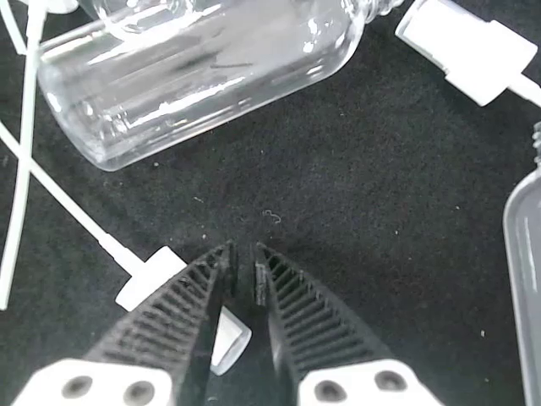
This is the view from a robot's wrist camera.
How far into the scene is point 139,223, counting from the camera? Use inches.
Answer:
5.4 inches
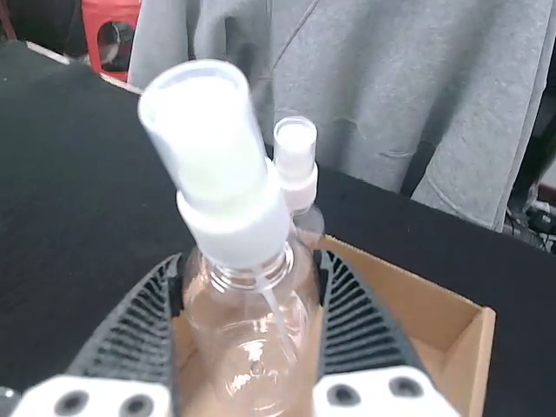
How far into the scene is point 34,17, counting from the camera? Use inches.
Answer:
42.8 inches
